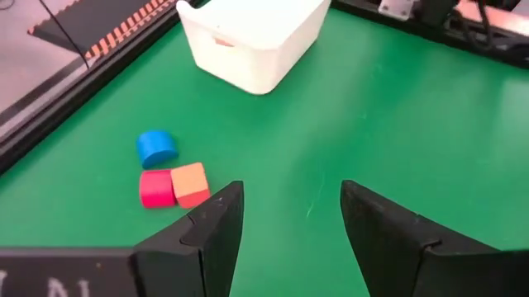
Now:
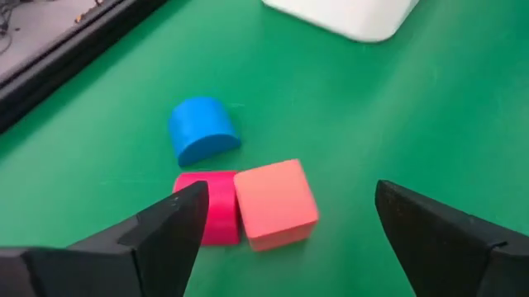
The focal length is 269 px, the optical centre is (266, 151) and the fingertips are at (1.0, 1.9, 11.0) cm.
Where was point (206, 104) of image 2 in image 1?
[157, 134]
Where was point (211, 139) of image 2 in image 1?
[160, 153]
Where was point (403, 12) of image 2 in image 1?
[277, 78]
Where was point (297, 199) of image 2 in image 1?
[199, 180]
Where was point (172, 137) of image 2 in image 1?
[138, 152]
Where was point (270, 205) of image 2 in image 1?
[186, 184]
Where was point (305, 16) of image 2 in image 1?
[222, 77]
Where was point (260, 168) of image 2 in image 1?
[182, 167]
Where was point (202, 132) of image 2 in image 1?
[155, 149]
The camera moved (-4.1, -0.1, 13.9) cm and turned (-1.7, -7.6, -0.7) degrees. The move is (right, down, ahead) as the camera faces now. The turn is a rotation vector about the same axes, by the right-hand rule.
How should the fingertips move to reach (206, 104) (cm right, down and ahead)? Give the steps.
Same point in image 1: (157, 134)
Lens distortion: small
With the camera's turn undone = (157, 134) rotated by (1.7, 7.6, 0.7) degrees = (197, 126)
Disparity in y = 126 - 104 = 22 px
Pixels from centre = 126 - 151 = -25 px
Depth = (focal length * move down - pixels from centre * move ahead) / disparity = (269 * (-0.1) - (-25) * 13.9) / 22 = (-26.9 - (-347.5)) / 22 = 320.6 / 22 = 14.6 cm
Right of the camera = (x - centre x) * depth / focal length = (206 - 266) * 14.6 / 269 = -3.3 cm
Down from the camera = (y - centre y) * depth / focal length = (104 - 151) * 14.6 / 269 = -2.6 cm
From the fingertips = (right, down, depth) - fingertips = (-3.3, -2.6, 14.6) - (1.0, 1.9, 11.0) = (-4.3, -4.5, 3.6) cm
Would the fingertips close on that exact spot? no
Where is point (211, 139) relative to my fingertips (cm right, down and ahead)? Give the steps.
Same point in image 1: (160, 153)
Lens distortion: small
With the camera's turn undone = (160, 153) rotated by (1.7, 7.6, 0.7) degrees = (199, 144)
Disparity in x = 199 - 211 = -12 px
Pixels from centre = 199 - 266 = -67 px
Depth = (focal length * move right - pixels from centre * move ahead) / disparity = (269 * (-4.1) - (-67) * 13.9) / (-12) = (-1102.9 - (-931.3)) / (-12) = -171.6 / (-12) = 14.3 cm
Right of the camera = (x - centre x) * depth / focal length = (211 - 266) * 14.3 / 269 = -2.9 cm
Down from the camera = (y - centre y) * depth / focal length = (139 - 151) * 14.3 / 269 = -0.6 cm
From the fingertips = (right, down, depth) - fingertips = (-2.9, -0.6, 14.3) - (1.0, 1.9, 11.0) = (-3.9, -2.5, 3.3) cm
Would the fingertips close on that exact spot? no
